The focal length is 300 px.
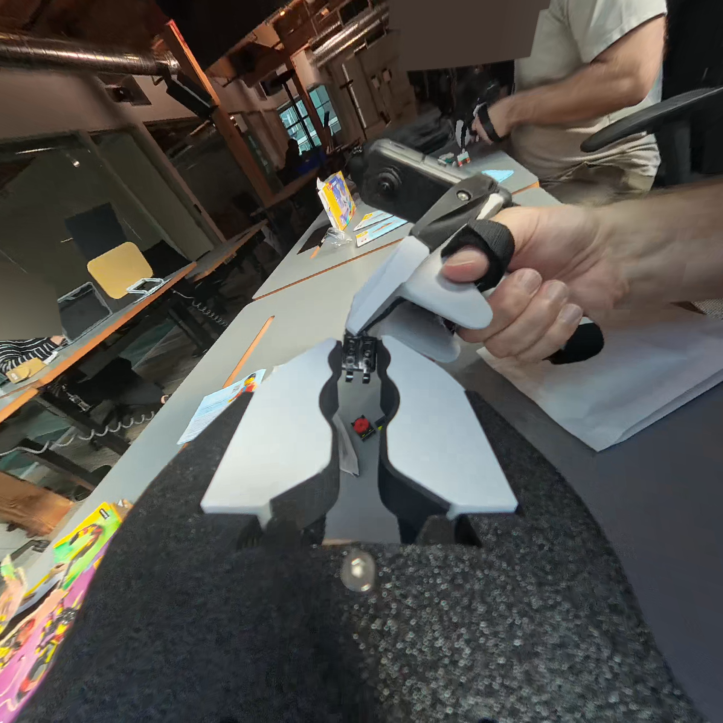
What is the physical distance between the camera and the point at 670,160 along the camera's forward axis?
27.87 inches

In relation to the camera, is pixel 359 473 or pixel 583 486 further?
pixel 359 473

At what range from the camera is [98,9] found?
3702 mm

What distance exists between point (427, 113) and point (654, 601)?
1670mm

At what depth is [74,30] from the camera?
3867 mm

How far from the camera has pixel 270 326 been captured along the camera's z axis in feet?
2.138

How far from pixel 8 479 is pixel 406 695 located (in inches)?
104.31

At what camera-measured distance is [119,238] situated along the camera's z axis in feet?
6.017

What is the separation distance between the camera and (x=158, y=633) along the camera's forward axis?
4.3 centimetres

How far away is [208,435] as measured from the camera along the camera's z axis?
80mm

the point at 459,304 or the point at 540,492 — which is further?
the point at 459,304

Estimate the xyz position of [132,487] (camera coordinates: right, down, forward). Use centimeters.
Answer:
(-32.1, 17.7, 42.6)

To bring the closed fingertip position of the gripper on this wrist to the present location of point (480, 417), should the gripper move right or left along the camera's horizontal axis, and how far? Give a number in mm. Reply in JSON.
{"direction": "right", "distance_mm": 34}

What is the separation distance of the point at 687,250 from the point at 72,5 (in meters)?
6.427

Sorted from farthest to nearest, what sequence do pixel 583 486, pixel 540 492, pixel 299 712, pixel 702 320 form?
1. pixel 702 320
2. pixel 583 486
3. pixel 540 492
4. pixel 299 712

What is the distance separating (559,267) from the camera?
0.597 feet

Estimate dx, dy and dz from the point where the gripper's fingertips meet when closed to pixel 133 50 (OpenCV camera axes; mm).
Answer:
(-2732, -3716, 3490)

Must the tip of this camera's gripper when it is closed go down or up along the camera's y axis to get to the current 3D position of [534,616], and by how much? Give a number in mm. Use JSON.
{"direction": "down", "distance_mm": 46}

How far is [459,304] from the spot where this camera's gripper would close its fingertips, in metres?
0.052

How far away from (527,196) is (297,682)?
28.06 inches

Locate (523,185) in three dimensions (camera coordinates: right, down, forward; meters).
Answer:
(0.326, -0.356, 0.612)

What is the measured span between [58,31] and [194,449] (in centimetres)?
669.9

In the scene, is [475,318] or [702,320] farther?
[702,320]

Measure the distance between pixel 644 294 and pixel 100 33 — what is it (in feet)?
21.578

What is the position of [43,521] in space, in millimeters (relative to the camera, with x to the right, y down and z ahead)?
(-1857, 933, 1770)

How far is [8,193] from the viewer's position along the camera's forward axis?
10.289 ft

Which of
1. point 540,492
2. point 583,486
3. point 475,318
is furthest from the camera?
point 583,486
